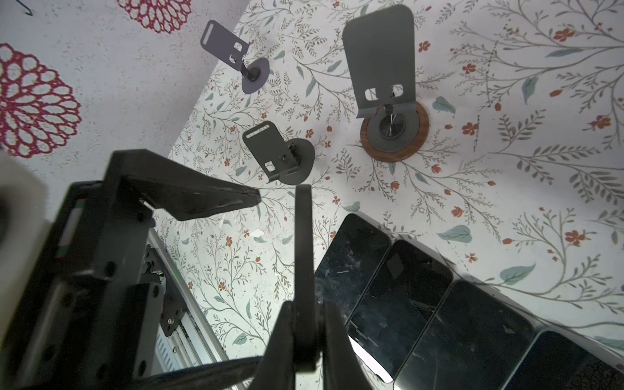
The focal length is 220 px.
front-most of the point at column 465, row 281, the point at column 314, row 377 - The point at column 465, row 281.
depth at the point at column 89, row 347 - 10.7 cm.
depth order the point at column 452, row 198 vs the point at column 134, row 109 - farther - The point at column 134, row 109.
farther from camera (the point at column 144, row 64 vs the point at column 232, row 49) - The point at column 144, row 64.
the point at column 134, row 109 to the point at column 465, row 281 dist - 76.8 cm.
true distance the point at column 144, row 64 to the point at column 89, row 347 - 65.0 cm.
